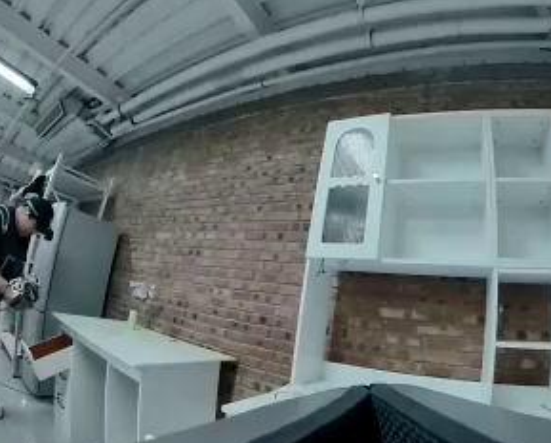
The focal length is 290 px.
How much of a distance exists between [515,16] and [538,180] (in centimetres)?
109.3

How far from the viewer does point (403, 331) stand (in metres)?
1.099

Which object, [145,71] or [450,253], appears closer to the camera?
[450,253]

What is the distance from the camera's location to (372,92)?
1.651 m

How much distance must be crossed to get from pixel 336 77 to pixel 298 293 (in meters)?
1.432

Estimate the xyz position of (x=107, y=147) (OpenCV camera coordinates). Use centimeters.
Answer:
(-212.7, -92.4, 359.3)

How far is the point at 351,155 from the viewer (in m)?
1.179

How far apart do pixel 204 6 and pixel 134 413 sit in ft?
8.252

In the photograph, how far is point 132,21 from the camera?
208.8cm

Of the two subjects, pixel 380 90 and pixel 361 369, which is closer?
pixel 361 369

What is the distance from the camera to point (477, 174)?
42.21 inches

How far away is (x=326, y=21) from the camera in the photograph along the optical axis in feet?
4.694

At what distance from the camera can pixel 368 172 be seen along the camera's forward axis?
3.612 feet

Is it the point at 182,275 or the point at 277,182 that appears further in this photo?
the point at 182,275

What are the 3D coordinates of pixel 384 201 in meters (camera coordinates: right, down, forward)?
(0.404, -0.082, 1.033)

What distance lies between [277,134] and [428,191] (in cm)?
117.5

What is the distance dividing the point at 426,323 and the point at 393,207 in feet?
1.731

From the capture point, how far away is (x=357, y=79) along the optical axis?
1.764 m

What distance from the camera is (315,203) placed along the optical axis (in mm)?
1191

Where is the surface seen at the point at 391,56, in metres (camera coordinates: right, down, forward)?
(0.627, -0.996, 1.498)

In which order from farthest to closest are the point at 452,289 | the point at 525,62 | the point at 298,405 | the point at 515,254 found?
the point at 525,62
the point at 452,289
the point at 515,254
the point at 298,405

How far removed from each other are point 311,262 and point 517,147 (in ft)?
3.553

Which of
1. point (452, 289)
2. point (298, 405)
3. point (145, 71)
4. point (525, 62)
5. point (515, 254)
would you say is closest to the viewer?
point (298, 405)
